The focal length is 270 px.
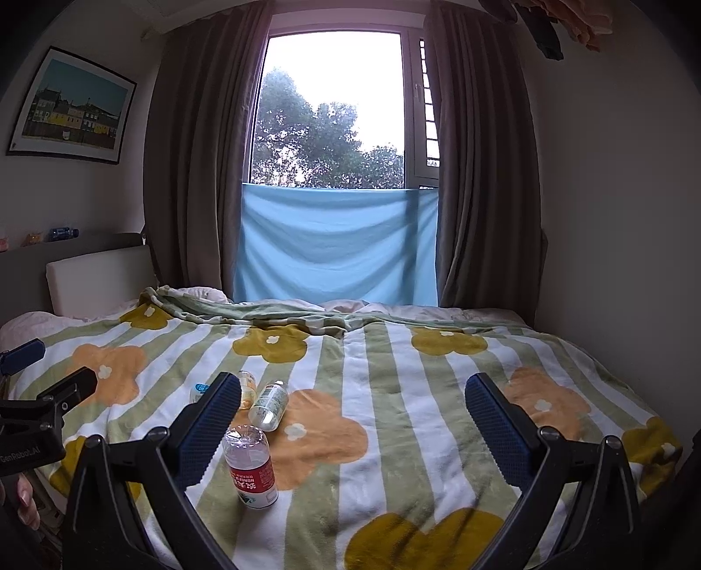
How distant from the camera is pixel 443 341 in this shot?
0.788 meters

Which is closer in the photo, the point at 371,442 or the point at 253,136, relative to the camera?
the point at 371,442

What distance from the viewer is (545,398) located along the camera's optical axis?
1.644ft

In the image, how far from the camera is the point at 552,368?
0.589 m

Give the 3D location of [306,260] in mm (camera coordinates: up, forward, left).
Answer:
(204, 1381, 233)

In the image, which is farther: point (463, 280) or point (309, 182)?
point (309, 182)

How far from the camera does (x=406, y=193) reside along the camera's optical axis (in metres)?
1.307

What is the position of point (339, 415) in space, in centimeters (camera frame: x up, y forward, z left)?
(-24.0, 52.7, 2.4)

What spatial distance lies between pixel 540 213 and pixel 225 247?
1602mm

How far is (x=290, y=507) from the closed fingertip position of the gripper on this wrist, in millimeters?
323

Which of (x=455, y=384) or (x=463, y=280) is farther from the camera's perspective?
(x=463, y=280)

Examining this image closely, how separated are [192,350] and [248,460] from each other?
56.3 cm

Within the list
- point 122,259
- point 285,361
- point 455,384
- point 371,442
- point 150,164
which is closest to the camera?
point 371,442

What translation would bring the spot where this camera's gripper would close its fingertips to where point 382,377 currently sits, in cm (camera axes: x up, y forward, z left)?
(-16.0, 53.5, -7.8)

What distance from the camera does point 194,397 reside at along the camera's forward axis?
467mm

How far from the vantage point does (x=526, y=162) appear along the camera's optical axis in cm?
104.3

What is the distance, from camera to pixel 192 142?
3.246 feet

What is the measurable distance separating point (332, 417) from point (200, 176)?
3.912 ft

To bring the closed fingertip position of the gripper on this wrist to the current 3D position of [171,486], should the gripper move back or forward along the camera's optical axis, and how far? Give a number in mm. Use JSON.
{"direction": "back", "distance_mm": 85}

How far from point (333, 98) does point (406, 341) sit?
1.334 metres

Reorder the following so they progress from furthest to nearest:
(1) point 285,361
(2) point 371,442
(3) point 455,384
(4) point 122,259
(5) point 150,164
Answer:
1. (5) point 150,164
2. (4) point 122,259
3. (1) point 285,361
4. (3) point 455,384
5. (2) point 371,442

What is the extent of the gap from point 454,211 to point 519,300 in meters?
0.587

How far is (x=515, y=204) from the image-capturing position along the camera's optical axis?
111.4cm

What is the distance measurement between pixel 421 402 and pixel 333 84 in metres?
1.596

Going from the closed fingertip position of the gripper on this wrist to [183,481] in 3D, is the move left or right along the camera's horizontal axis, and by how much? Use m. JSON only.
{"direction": "left", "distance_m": 0.052}

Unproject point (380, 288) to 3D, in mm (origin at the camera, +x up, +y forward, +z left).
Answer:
(62, 1419, -155)

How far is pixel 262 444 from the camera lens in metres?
0.300
